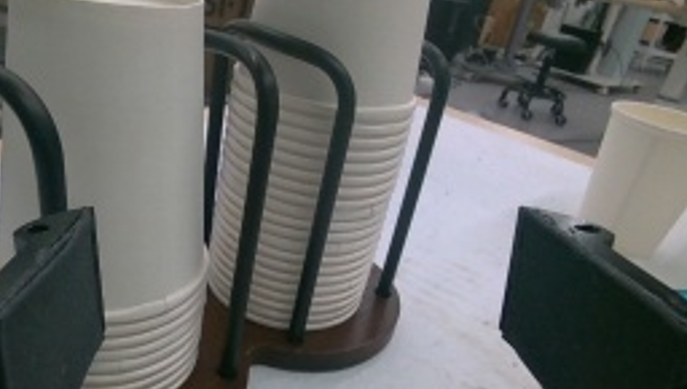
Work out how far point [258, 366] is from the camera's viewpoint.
Maybe 24.1 centimeters.
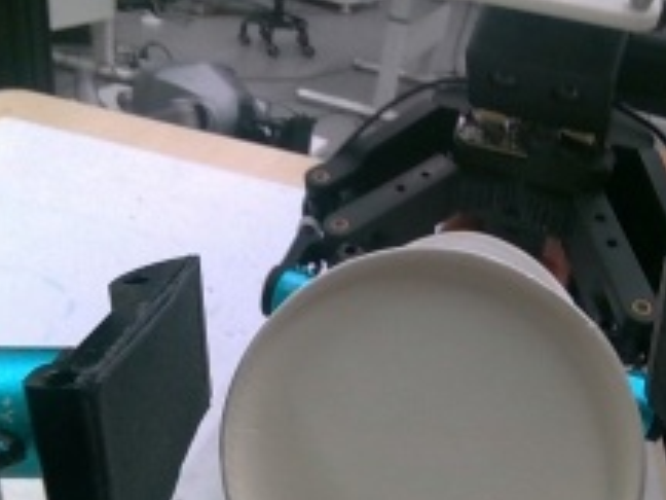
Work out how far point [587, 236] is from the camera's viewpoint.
Maybe 18.8 centimeters.
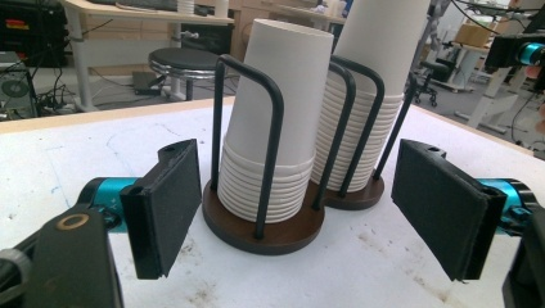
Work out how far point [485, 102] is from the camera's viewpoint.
Maybe 232.3 centimeters.
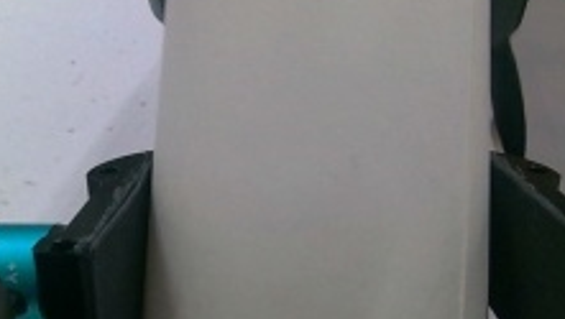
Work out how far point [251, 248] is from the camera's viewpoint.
Maybe 7.8 centimeters.
